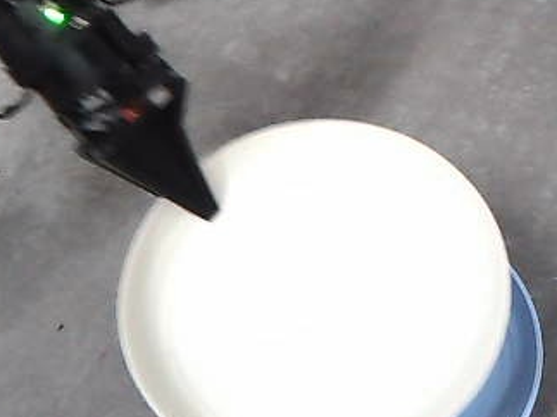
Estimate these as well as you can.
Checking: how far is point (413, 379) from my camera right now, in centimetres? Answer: 36.2 cm.
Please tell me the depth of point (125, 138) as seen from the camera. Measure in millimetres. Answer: It's roughly 370 mm from the lens.
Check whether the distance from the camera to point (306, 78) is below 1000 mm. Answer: Yep.
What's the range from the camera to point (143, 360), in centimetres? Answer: Close to 38.1 cm.
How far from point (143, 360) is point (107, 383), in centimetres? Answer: They're about 12.4 cm apart.
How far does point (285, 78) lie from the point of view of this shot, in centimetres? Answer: Around 63.2 cm.
